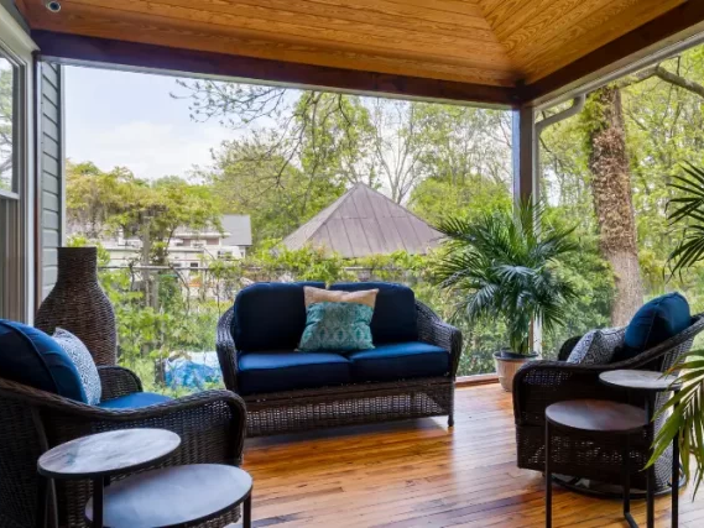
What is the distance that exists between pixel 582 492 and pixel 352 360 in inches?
64.0

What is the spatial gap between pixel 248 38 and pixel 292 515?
3203 millimetres

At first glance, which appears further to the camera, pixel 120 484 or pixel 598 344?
pixel 598 344

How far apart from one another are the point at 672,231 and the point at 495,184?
1986 millimetres

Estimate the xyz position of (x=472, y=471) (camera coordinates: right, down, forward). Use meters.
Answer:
(0.64, 1.11, 3.03)

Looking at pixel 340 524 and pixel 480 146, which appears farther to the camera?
pixel 480 146

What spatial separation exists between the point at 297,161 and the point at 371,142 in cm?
76

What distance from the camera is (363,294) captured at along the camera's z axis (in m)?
4.16

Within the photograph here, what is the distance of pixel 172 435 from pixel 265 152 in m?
4.05

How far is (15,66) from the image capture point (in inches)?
156

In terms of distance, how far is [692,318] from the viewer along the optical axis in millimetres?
2601

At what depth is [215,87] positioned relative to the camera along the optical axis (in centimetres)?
537

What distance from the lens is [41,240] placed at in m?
4.20

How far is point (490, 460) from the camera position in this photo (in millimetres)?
3178

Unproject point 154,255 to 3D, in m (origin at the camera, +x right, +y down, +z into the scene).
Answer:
(-1.51, -0.07, 4.95)

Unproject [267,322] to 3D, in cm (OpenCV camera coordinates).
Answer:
(-55, 40, 417)

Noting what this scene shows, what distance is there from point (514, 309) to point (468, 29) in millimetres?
2107

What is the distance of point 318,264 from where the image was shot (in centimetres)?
508

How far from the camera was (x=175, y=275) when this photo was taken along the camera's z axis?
4.95m

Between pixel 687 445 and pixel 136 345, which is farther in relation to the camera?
pixel 136 345

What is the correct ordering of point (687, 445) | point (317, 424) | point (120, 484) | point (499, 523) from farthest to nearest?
point (317, 424) > point (499, 523) > point (120, 484) > point (687, 445)

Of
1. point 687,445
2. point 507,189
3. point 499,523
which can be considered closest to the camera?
point 687,445

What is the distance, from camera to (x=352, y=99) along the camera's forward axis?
5.77 metres
